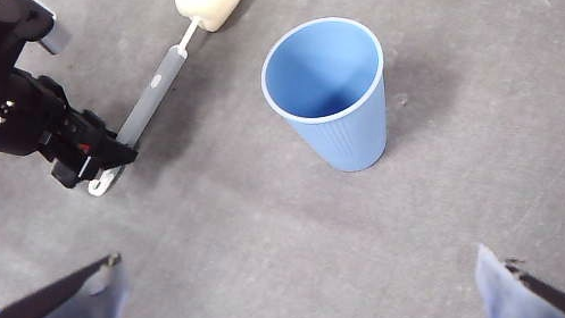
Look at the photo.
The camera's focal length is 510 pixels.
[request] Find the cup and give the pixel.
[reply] [326, 91]
